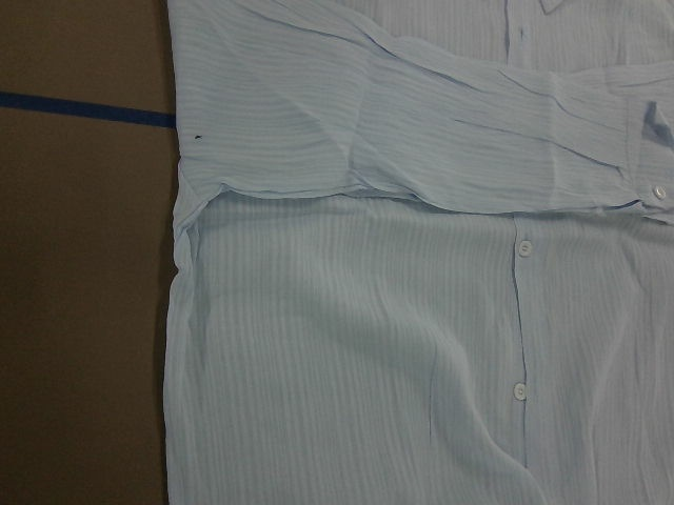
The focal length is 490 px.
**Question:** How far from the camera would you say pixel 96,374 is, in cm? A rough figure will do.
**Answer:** 29 centimeters from the camera.

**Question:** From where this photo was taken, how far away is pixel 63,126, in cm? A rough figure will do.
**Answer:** The camera is 31 centimeters from pixel 63,126.

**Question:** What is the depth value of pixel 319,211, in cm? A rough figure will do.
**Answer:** Around 35 centimeters.

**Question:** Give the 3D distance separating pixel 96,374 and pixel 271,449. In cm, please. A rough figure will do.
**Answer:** Just about 12 centimeters.

